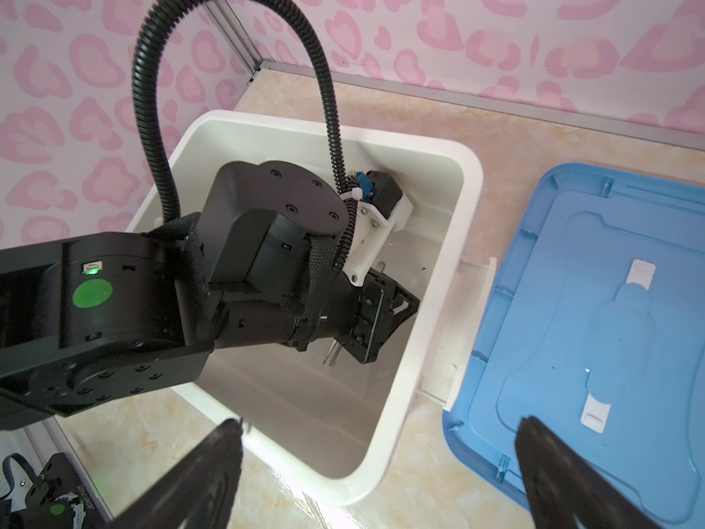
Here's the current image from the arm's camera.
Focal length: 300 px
How far in front of the tool tip does the blue lid at (687, 349) sit along the gripper's axis, ignoring sideways offset? No need to be exact.
144 millimetres
How far to the side of the end effector does the blue lid at (687, 349) lie? No need to be exact.
285 millimetres to the right
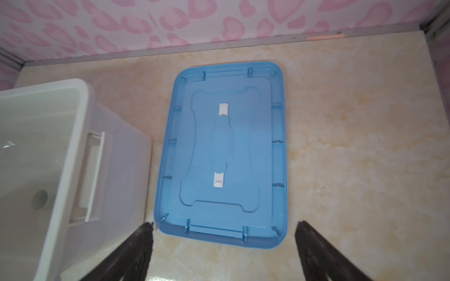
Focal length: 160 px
How far in front of the tool tip does the blue lid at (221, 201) sit along the gripper's axis, ignoring sideways offset? No need to be exact.
155 millimetres
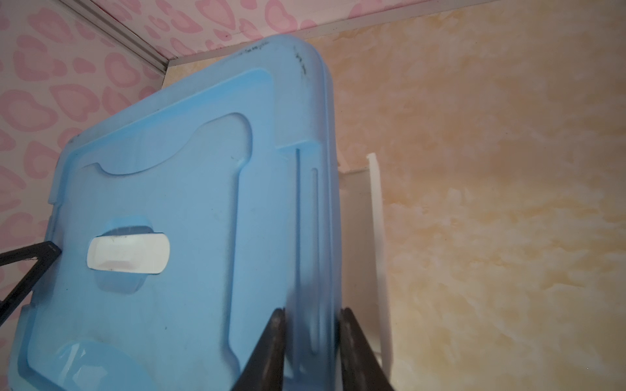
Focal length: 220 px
How far in front of the tool tip does the blue lid sit along the gripper's axis, ignoring sideways offset? No need to be exact.
75 millimetres
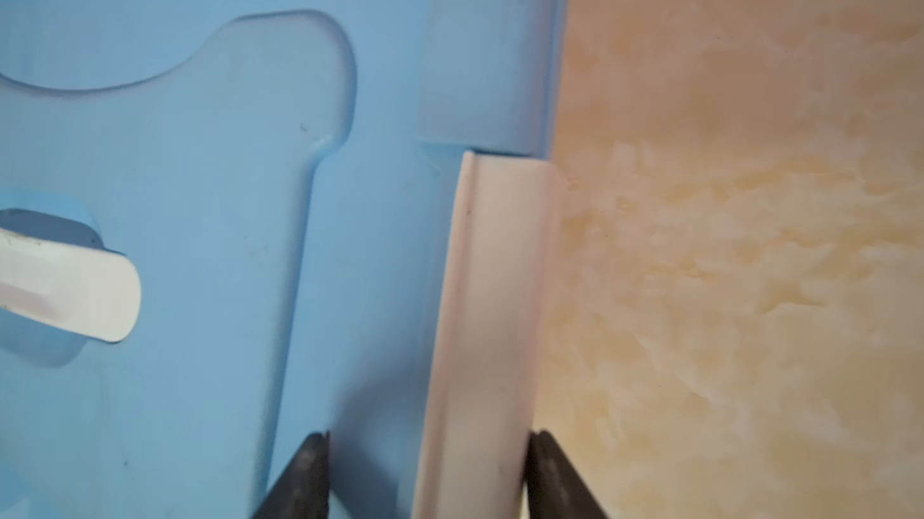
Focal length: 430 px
How far in front of the tool tip does the white handle at (72, 287) sit along the gripper's axis, ignoring sideways offset? No need to be exact.
51 millimetres
